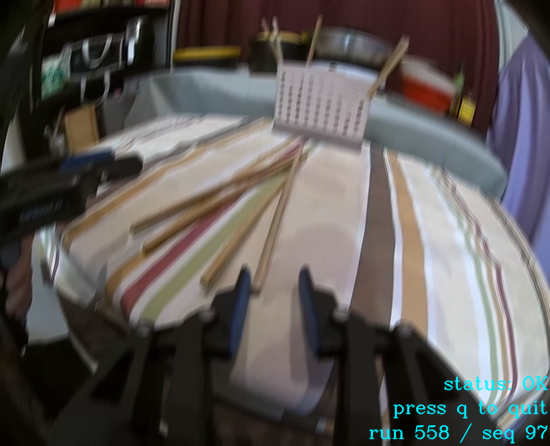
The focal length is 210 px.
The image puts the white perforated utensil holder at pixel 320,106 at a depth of 0.338 metres.
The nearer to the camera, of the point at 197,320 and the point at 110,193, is the point at 197,320.
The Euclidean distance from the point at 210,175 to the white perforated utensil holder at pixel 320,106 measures 0.242 metres.
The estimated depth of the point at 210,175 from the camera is 0.236 metres.
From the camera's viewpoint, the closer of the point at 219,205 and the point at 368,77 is the point at 219,205.
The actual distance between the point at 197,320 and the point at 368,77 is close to 0.657 metres.
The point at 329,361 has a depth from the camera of 0.092 metres.
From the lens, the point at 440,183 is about 0.306 metres away.
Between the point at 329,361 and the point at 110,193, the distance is 0.272 metres.
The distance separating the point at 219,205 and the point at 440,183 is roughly 0.386 metres.
